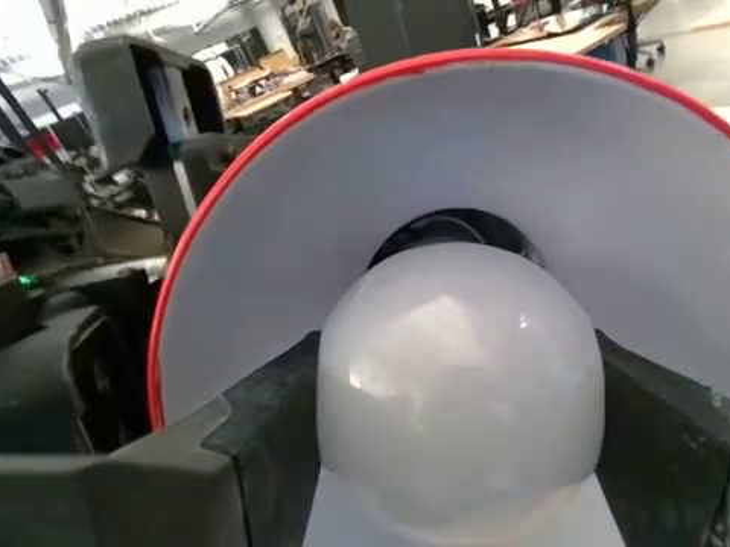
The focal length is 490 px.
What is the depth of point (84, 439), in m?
0.105
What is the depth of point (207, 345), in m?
0.100
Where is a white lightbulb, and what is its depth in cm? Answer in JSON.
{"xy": [457, 373], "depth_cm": 7.7}
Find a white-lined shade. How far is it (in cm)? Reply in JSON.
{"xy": [685, 215], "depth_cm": 9.3}
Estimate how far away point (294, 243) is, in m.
0.098
